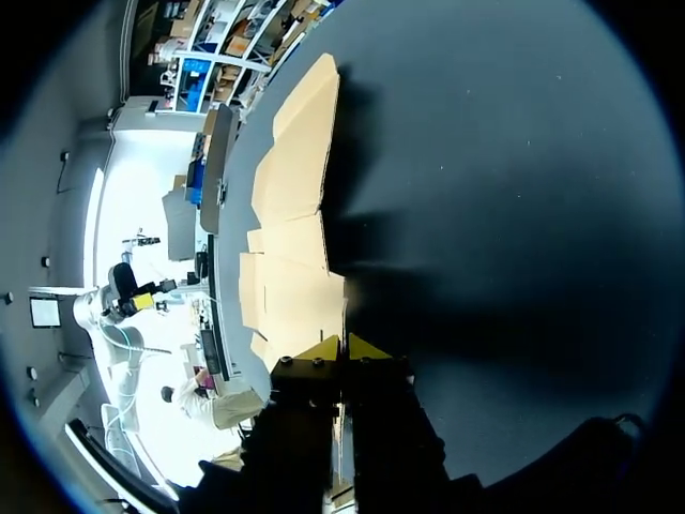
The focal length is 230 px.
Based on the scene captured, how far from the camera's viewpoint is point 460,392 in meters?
0.101

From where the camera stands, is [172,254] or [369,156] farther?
[172,254]

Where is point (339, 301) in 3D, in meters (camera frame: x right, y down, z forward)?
(-0.003, 0.027, 0.139)

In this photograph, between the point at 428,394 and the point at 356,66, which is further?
the point at 356,66

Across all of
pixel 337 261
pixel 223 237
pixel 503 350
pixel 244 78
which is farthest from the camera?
pixel 244 78

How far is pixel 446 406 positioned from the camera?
10.7 centimetres

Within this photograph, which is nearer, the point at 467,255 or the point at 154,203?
the point at 467,255

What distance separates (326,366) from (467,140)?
131 millimetres

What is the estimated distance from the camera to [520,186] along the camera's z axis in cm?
8.0

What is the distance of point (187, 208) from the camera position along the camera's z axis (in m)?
2.505

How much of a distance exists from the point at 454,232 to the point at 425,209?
2.3 centimetres

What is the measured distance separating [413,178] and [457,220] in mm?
40

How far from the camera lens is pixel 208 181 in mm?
1544

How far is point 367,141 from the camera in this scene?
159 millimetres

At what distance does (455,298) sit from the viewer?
0.361ft

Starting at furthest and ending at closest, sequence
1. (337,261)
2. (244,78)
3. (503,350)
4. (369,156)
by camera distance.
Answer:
(244,78)
(337,261)
(369,156)
(503,350)

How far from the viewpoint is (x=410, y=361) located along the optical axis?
0.131 metres

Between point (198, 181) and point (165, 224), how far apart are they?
1378mm

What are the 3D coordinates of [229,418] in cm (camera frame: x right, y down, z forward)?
(-110.7, 154.1, 154.4)

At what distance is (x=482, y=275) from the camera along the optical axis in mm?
98

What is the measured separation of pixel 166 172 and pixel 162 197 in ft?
1.291

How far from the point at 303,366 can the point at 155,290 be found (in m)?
0.516

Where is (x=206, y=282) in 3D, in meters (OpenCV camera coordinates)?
(-0.876, 0.155, 1.225)
